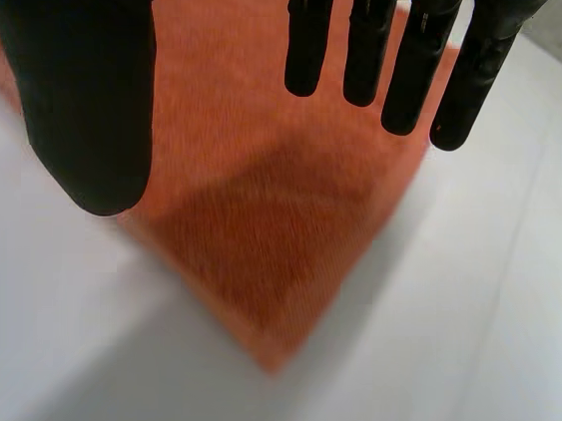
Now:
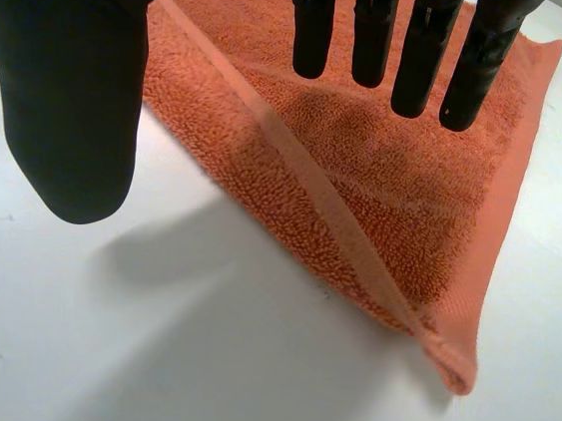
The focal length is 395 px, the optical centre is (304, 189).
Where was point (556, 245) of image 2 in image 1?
[431, 235]
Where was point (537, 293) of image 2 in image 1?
[407, 276]
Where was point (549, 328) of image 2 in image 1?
[412, 305]
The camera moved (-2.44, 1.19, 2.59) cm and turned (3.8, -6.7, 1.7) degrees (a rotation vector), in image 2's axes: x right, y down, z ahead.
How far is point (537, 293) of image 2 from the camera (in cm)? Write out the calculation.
In image 1: (407, 276)
Lens distortion: small
Corrected for the turn = (407, 276) rotated by (-3.8, 6.7, -1.7) degrees = (464, 304)
Parallax in x = 464 - 537 = -73 px
Pixels from centre = 464 - 304 = 160 px
Depth = (focal length · move right - pixels from centre · move ahead) / parallax = (395 · (-2.44) - 160 · 2.59) / (-73) = (-963.8 - 414.4) / (-73) = -1378.2 / (-73) = 18.9 cm
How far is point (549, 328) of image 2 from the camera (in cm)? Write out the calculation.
In image 1: (412, 305)
Lens distortion: small
Corrected for the turn = (412, 305) rotated by (-3.8, 6.7, -1.7) degrees = (471, 335)
Parallax in x = 471 - 549 = -78 px
Pixels from centre = 471 - 304 = 167 px
Depth = (focal length · move right - pixels from centre · move ahead) / parallax = (395 · (-2.44) - 167 · 2.59) / (-78) = (-963.8 - 432.53) / (-78) = -1396.33 / (-78) = 17.9 cm
